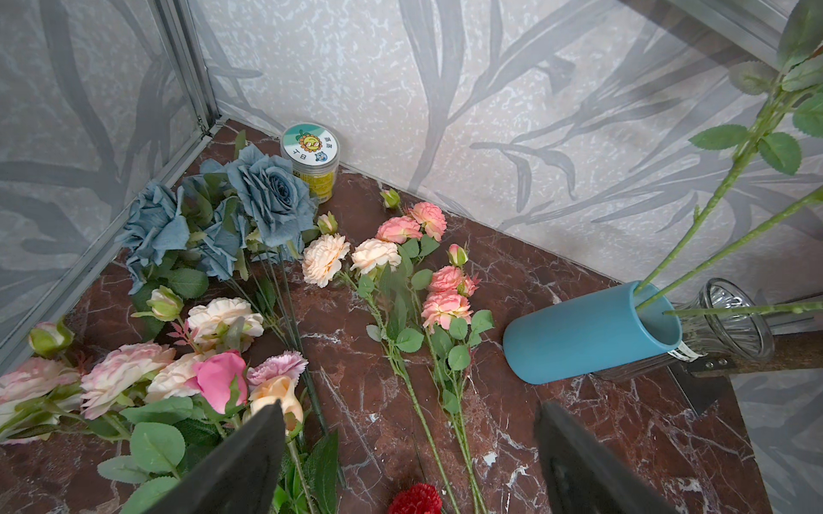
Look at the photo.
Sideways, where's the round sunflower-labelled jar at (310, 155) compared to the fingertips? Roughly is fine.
Left 14 centimetres
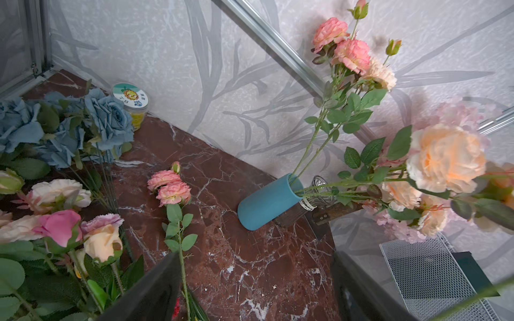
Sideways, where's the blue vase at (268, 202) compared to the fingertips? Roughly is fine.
Right 4 centimetres
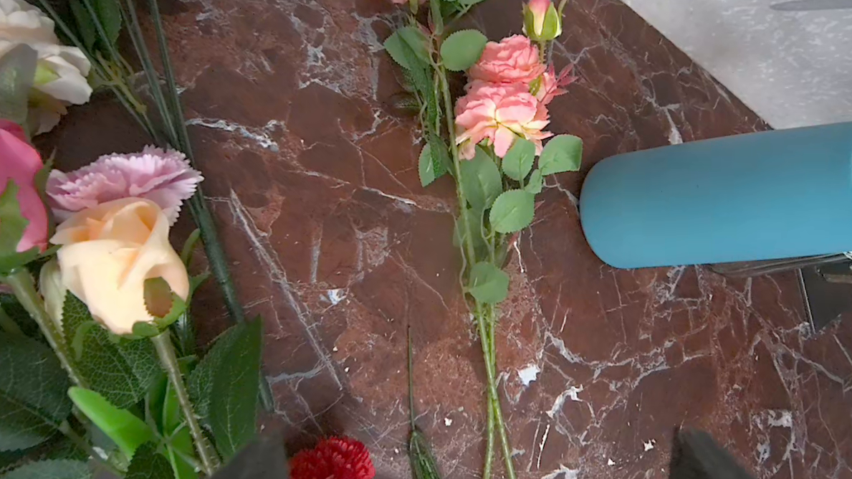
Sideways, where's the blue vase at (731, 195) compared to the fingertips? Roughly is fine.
Right 17 centimetres
